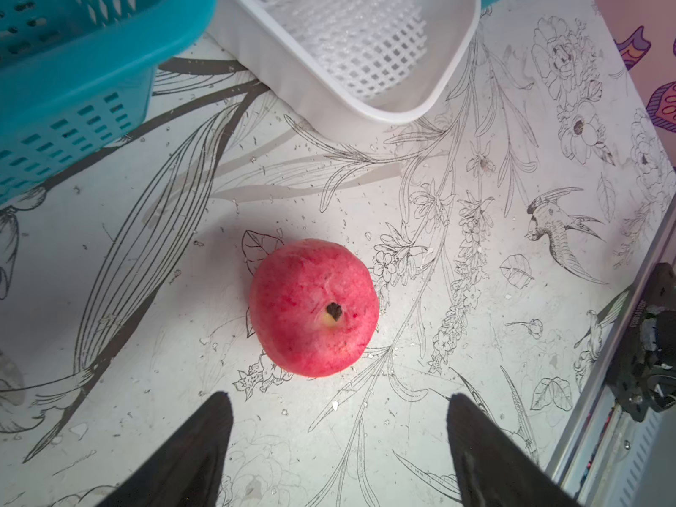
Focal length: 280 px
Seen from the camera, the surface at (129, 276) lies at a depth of 17 centimeters.
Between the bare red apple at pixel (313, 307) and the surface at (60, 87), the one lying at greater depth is the bare red apple at pixel (313, 307).
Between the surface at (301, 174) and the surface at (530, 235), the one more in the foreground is the surface at (301, 174).
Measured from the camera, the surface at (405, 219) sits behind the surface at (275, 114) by 3 centimeters.
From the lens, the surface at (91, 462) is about 15 centimeters away.
